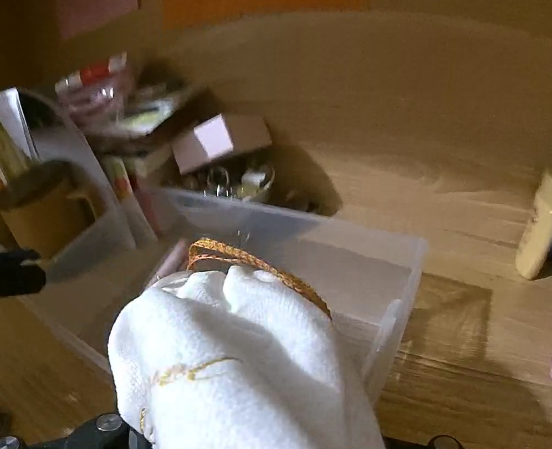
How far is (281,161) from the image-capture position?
0.37m

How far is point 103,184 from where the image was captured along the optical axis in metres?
0.31

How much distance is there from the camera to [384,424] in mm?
184

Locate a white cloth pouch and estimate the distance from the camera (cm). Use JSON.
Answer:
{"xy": [256, 421], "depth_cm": 5.4}

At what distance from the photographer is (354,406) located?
6.9cm

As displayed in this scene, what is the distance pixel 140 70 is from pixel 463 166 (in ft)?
1.10

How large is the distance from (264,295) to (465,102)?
269mm

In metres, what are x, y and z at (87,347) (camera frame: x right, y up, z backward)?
(-0.105, -0.068, -0.162)

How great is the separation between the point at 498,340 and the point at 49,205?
0.42 metres

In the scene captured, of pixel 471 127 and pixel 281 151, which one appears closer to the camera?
pixel 471 127

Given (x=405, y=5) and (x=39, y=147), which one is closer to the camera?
(x=405, y=5)

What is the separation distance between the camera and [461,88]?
249mm

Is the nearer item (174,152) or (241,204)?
(241,204)

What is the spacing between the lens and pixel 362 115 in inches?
12.06

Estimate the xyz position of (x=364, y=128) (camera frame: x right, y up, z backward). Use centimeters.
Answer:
(8.6, 9.3, -31.3)

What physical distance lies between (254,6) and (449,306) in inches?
12.35

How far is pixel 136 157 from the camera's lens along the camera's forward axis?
311 mm

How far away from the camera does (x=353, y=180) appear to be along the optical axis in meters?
0.35
